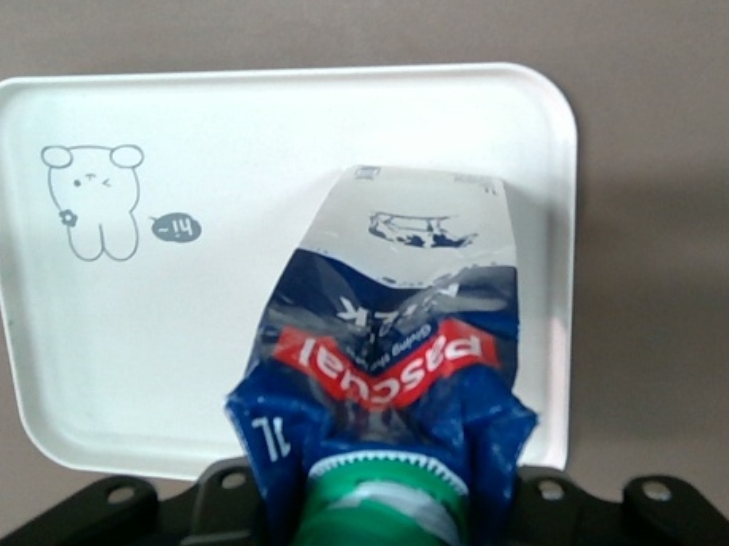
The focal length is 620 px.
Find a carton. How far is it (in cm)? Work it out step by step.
Pixel: (393, 337)
Edges: (243, 377), (516, 377)
Apparent span = 516 − 243 = 273 px
Physical span ≈ 5.3 cm
Depth = focal length × physical span ÷ apparent span = 620 × 5.3 ÷ 273 = 12.0 cm
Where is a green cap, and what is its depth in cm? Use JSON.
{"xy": [383, 530], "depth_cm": 9.9}
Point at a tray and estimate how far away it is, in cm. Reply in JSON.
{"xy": [158, 305], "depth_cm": 33.7}
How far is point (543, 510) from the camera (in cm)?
11.1
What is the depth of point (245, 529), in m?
0.100
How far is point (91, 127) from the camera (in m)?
0.322
